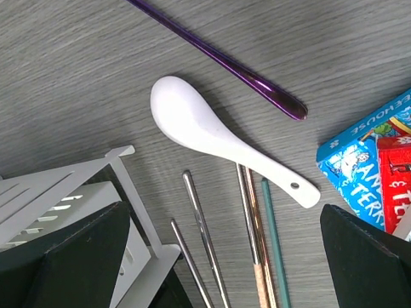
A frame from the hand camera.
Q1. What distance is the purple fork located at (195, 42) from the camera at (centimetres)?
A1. 21.0

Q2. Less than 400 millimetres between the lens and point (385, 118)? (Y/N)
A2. Y

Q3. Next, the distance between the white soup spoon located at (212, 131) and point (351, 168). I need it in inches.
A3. 3.5

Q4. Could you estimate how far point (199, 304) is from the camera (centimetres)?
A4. 32.7

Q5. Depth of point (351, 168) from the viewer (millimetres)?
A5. 188

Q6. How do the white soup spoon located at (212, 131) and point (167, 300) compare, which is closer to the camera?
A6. white soup spoon located at (212, 131)

